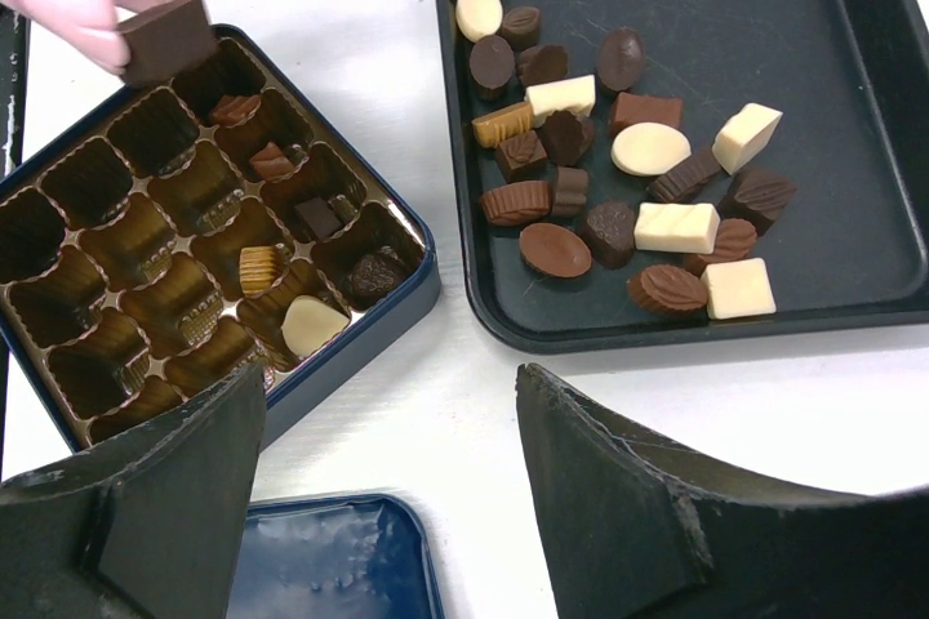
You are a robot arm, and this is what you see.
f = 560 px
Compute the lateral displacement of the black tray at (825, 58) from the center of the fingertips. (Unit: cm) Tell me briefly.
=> For the black tray at (825, 58): 24.0cm to the right.
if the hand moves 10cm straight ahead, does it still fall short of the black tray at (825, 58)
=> yes
